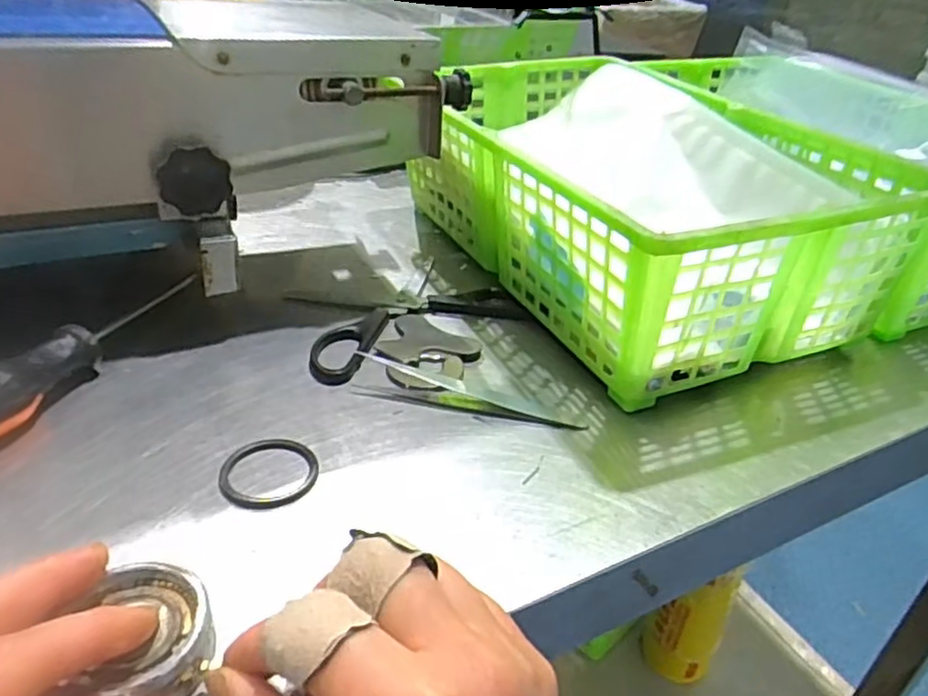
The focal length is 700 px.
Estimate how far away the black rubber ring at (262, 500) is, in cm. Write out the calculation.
Edges: (218, 474), (319, 474)
Physical span across the view ≈ 4.5 cm
Span in pixels = 319 - 218 = 101 px
Depth = focal length × physical span / span in pixels = 700 × 4.5 / 101 = 31.2 cm
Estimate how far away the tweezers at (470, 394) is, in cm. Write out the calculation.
Edges: (355, 352), (586, 428)
Physical span across the view ≈ 12.6 cm
Span in pixels = √((586 - 355)² + (428 - 352)²) = 243 px
Depth = focal length × physical span / span in pixels = 700 × 12.6 / 243 = 36.3 cm
